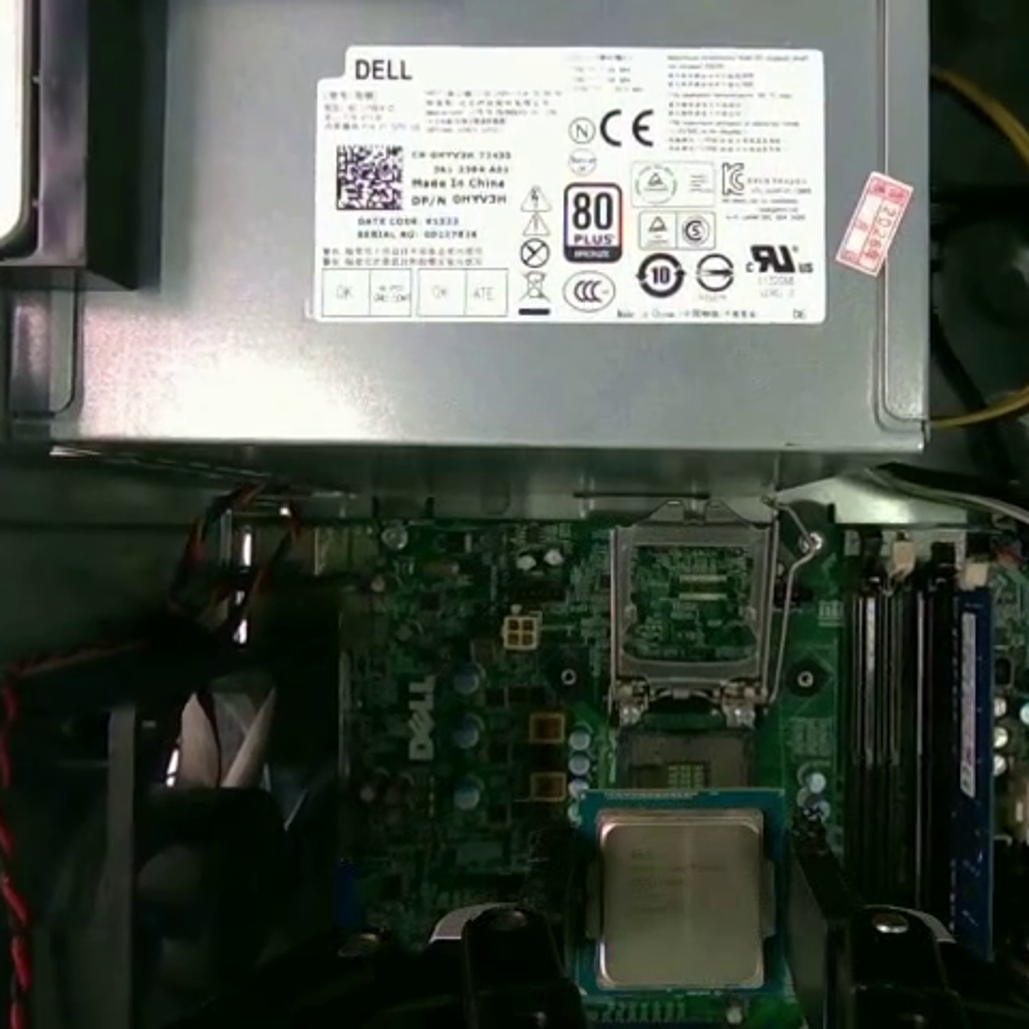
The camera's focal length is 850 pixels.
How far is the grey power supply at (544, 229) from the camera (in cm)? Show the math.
Real span ≈ 11.5 cm
Endpoints: (166, 229), (927, 229)
Span in pixels = 927 − 166 = 761 px
Depth = focal length × real span / span in pixels = 850 × 11.5 / 761 = 12.8 cm
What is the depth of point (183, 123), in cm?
12.7
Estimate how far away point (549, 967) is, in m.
0.096
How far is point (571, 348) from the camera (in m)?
0.128
